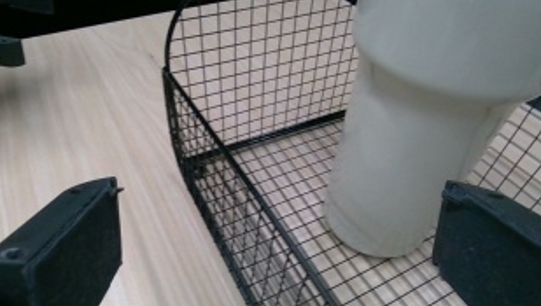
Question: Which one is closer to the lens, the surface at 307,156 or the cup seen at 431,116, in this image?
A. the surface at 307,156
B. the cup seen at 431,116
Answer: B. the cup seen at 431,116

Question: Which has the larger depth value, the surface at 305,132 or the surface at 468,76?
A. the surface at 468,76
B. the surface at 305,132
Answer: B. the surface at 305,132

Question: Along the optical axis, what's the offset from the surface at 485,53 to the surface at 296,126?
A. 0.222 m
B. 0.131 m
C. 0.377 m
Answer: A. 0.222 m

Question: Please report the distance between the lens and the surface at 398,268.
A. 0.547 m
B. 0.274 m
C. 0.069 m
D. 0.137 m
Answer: B. 0.274 m

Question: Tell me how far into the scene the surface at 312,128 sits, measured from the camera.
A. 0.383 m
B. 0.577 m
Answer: A. 0.383 m

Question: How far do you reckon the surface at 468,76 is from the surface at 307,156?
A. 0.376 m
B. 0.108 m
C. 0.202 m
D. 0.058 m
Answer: C. 0.202 m

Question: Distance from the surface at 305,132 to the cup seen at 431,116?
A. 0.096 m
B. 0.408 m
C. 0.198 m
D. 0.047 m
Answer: C. 0.198 m

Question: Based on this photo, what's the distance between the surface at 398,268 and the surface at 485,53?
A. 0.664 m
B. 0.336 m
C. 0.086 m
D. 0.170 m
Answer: D. 0.170 m

